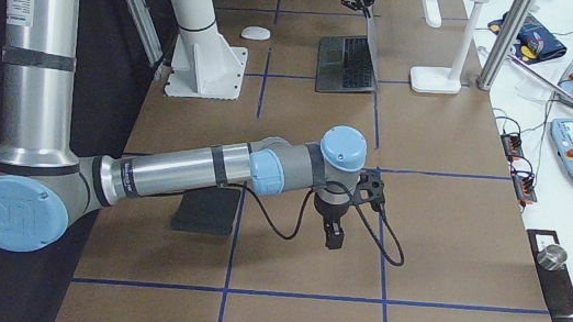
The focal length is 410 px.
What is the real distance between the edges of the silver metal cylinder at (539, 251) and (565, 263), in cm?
8.3
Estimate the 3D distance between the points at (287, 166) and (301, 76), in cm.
89.9
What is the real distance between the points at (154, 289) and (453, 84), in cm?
116.8
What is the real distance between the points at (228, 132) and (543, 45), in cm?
136.3
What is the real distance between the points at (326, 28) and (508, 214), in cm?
99.4
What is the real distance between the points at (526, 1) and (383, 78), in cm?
48.7
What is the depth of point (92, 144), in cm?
127.4
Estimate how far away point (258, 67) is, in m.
1.507
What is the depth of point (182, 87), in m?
1.421
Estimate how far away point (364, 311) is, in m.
0.990
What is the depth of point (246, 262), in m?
1.066
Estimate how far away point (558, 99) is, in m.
1.551
